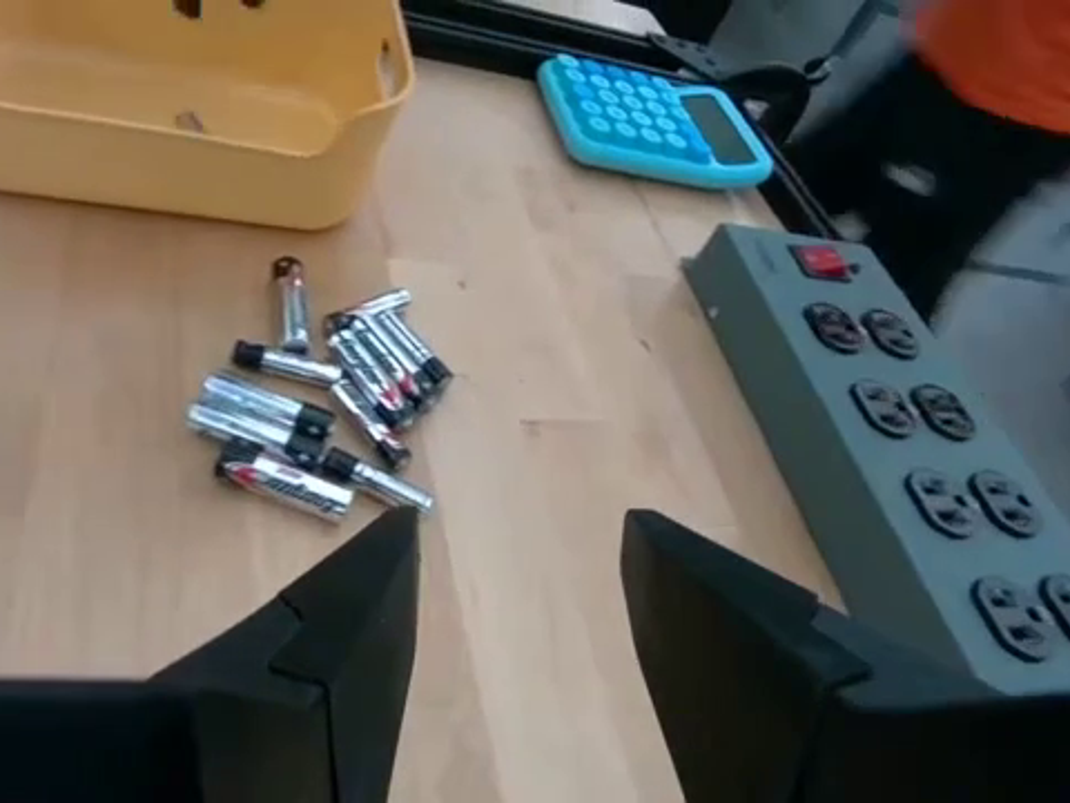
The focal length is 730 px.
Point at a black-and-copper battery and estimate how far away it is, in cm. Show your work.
Position in the image: (257, 358)
Edge pixels: (232, 351), (341, 378)
Apparent size = sqrt((341 - 232)^2 + (378 - 351)^2) = 112 px
Actual size: about 4.3 cm
Depth = focal length * actual size / apparent size = 730 * 4.3 / 112 = 28.0 cm
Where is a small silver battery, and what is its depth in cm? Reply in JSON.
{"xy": [286, 266], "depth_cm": 31.5}
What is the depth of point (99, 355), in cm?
27.1
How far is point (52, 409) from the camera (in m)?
0.252
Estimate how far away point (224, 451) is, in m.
0.252
